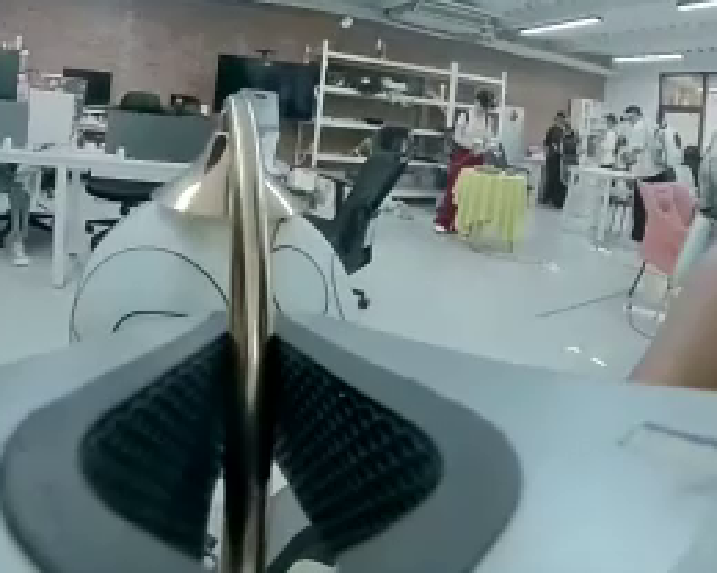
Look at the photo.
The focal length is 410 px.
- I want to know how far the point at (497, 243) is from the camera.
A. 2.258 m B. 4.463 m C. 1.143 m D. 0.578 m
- B. 4.463 m
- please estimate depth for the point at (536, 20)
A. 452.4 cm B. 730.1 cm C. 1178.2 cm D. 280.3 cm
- A. 452.4 cm
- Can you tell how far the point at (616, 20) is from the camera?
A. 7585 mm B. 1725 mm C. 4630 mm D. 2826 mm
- C. 4630 mm
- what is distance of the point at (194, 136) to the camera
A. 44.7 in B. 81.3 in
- B. 81.3 in
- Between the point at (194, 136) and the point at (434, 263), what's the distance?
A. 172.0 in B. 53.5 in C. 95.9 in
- C. 95.9 in
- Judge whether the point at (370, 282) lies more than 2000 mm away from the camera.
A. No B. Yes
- B. Yes
